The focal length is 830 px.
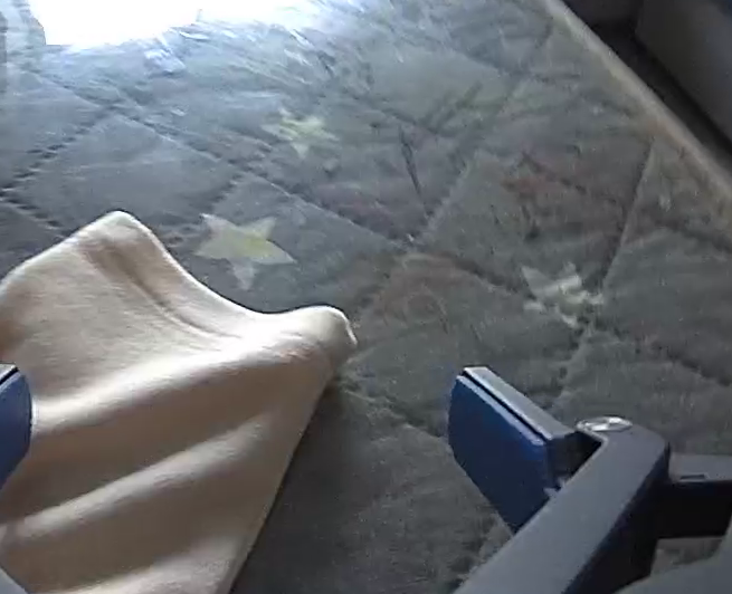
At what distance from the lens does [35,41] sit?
0.278 m

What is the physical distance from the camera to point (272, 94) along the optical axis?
0.882 ft

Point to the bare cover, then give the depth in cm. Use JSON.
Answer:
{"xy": [463, 188], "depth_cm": 24.6}

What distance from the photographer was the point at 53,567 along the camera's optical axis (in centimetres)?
13.8

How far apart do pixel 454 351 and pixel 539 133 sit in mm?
99

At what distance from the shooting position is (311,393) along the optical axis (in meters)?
0.175

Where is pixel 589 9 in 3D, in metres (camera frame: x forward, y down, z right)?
(1.497, -0.538, 0.446)

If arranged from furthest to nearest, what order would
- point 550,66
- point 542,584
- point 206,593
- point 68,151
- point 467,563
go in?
point 550,66 → point 68,151 → point 467,563 → point 206,593 → point 542,584

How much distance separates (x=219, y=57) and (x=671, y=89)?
1408 mm

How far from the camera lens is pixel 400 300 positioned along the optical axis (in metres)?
0.213

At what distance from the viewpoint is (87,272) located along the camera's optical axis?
0.600 feet

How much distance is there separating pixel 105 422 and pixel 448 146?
0.484ft

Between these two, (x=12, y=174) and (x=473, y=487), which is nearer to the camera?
(x=473, y=487)

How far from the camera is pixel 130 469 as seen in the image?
0.500 feet

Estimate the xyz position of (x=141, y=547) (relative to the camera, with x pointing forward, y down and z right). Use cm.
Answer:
(14.5, 4.7, -4.0)

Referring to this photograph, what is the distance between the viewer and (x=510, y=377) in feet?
0.657

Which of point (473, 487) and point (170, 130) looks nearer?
point (473, 487)

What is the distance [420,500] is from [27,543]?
81mm
